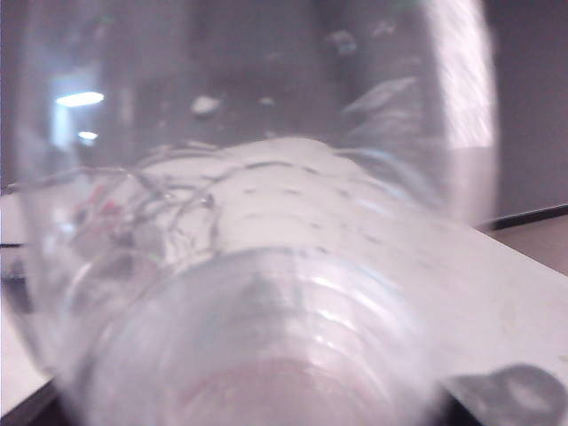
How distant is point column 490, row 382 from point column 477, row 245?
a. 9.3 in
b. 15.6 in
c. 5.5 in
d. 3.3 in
c. 5.5 in
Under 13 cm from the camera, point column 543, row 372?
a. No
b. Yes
a. No
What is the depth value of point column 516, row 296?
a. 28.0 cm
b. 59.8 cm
a. 28.0 cm
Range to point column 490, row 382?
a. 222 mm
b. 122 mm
a. 222 mm
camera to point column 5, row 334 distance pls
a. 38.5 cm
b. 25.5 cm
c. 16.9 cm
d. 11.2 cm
b. 25.5 cm
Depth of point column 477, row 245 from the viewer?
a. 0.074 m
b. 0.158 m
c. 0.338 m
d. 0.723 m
c. 0.338 m
